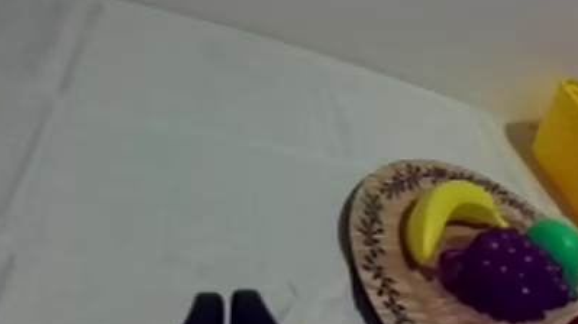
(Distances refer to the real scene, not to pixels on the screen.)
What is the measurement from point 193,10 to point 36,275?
0.44 metres

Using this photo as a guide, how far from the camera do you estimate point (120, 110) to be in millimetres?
477

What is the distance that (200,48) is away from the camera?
0.61 meters

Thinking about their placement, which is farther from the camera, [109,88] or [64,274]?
[109,88]

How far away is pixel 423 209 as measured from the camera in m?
0.46

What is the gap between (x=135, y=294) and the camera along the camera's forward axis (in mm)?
331

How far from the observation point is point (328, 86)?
65.0 cm

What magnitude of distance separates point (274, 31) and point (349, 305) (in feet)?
1.35

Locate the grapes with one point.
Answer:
(507, 271)

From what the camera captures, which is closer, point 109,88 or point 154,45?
point 109,88

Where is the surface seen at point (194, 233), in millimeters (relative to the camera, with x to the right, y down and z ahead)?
(-67, 51, 392)

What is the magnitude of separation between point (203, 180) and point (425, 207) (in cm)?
18.5

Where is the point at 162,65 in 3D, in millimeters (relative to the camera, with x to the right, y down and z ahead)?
(-128, -100, 561)

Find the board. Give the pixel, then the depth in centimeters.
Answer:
[409, 295], 40.0 centimeters

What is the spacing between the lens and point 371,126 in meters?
0.61

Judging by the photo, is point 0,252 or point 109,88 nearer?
point 0,252

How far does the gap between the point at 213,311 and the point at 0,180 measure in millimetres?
317

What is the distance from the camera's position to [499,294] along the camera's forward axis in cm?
40.0

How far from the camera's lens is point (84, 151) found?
0.42 meters
